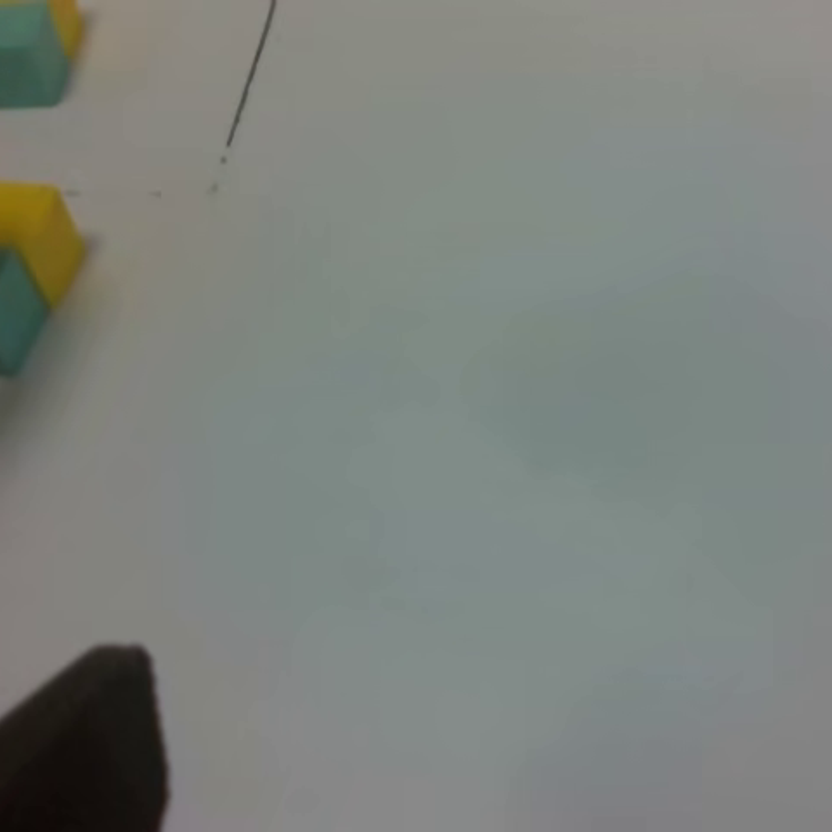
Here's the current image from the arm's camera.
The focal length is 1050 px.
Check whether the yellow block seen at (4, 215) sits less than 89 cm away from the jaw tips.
Yes
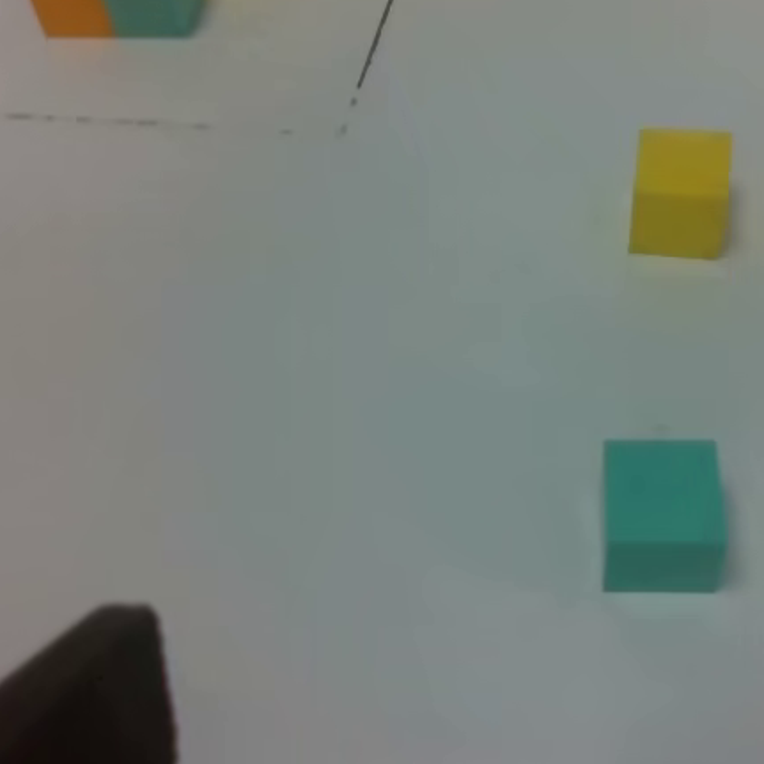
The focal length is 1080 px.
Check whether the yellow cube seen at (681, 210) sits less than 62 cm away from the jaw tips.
Yes
